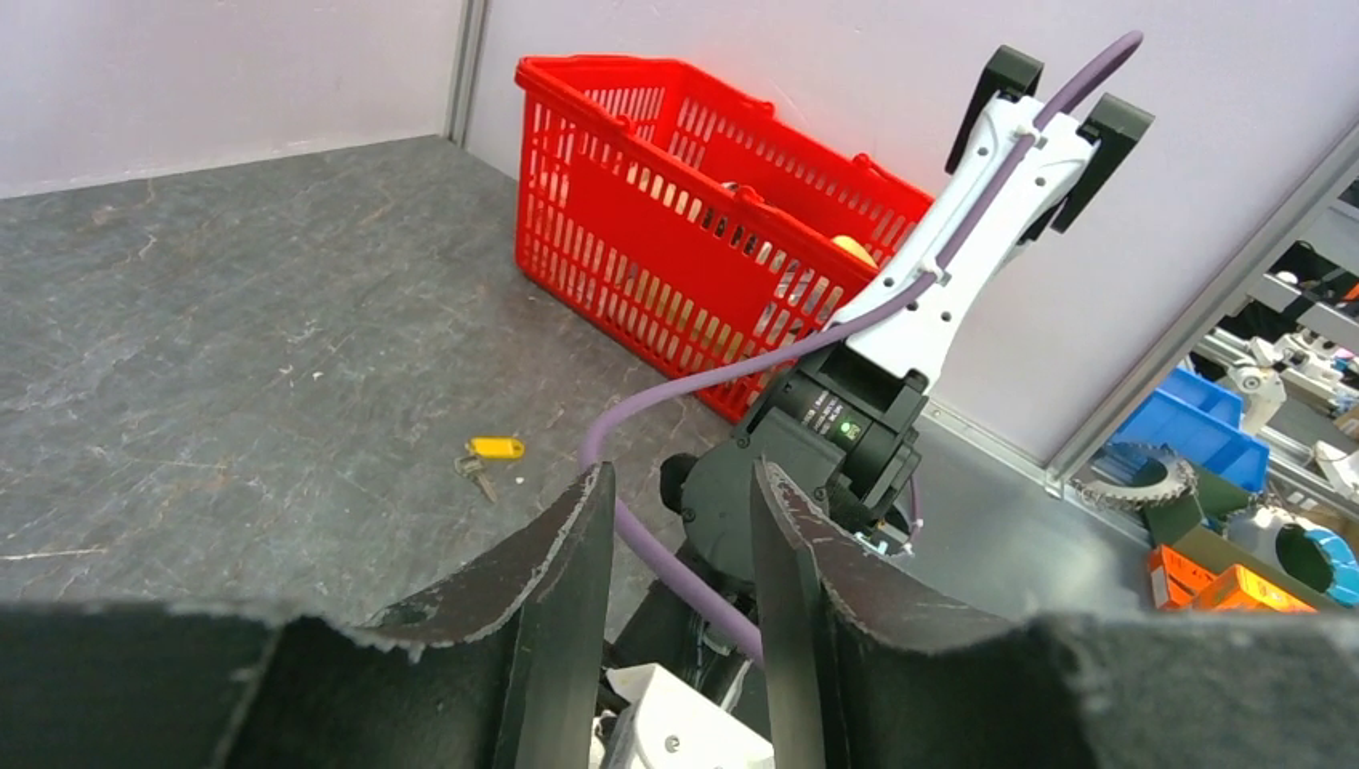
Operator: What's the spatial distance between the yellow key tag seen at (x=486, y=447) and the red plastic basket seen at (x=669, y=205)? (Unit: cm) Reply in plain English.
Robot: approx 29.0 centimeters
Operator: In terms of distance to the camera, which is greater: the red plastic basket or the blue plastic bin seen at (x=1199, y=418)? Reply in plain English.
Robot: The blue plastic bin, it's more distant.
